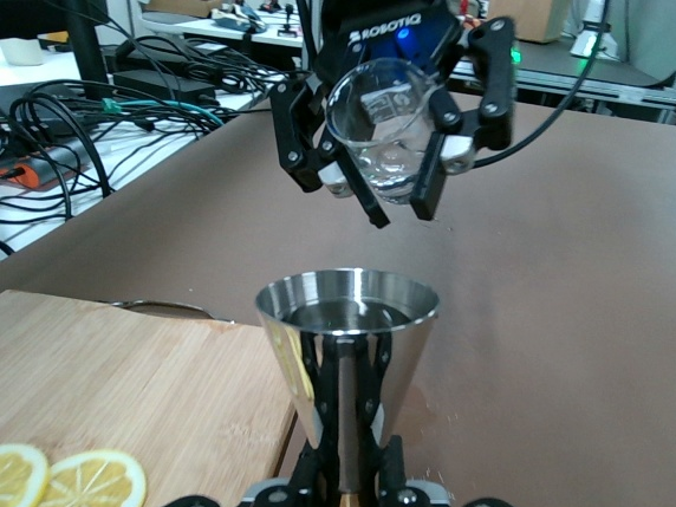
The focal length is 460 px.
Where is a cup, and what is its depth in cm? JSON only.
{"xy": [376, 106], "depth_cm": 22.7}
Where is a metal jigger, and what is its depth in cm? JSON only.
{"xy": [356, 365], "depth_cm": 9.8}
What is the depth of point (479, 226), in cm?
55.3
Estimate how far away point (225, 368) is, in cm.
30.0
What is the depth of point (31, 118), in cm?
55.2
